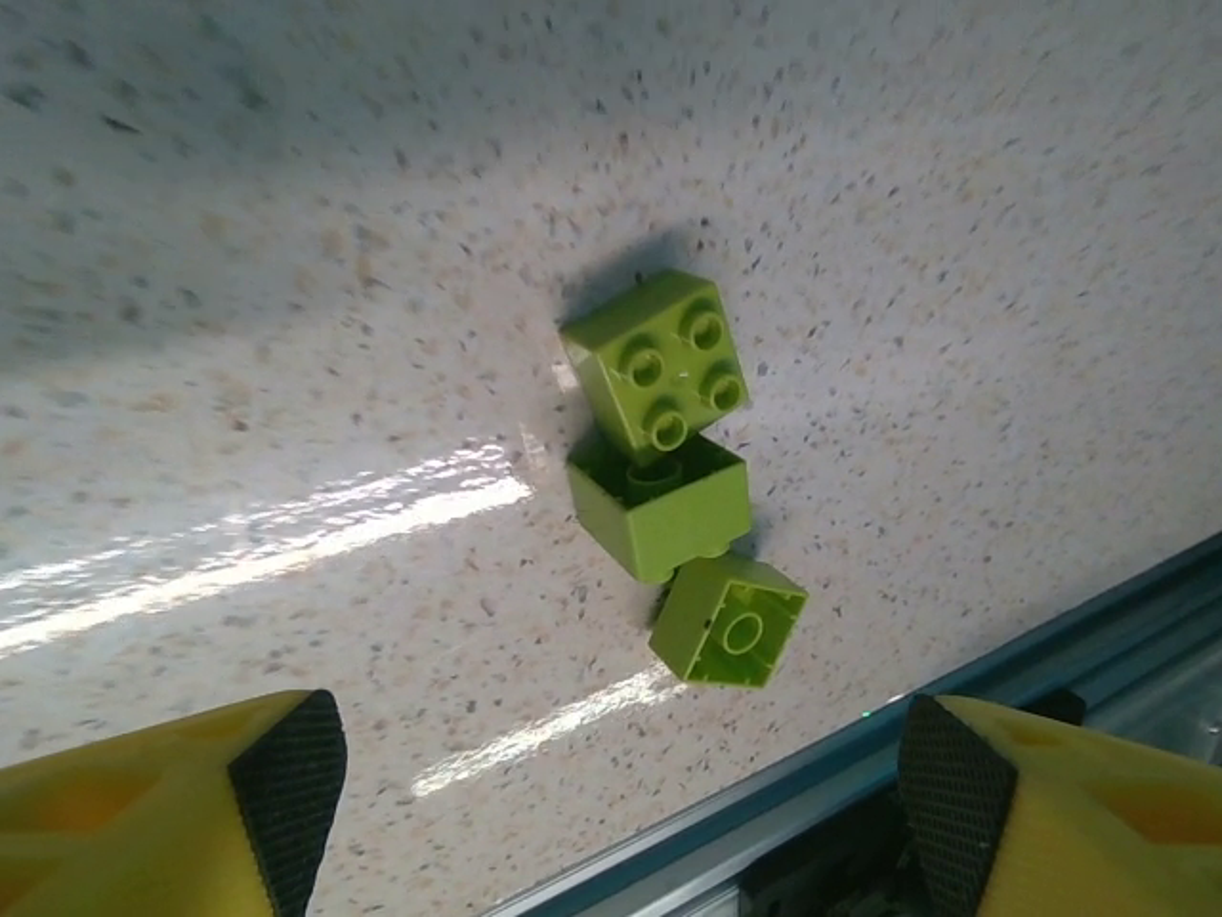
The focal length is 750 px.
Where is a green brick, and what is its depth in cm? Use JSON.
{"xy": [655, 516], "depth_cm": 16.1}
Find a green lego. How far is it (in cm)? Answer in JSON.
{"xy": [655, 358], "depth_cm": 15.7}
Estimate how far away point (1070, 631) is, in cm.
34.6
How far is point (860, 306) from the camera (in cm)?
20.8
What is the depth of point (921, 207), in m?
0.205
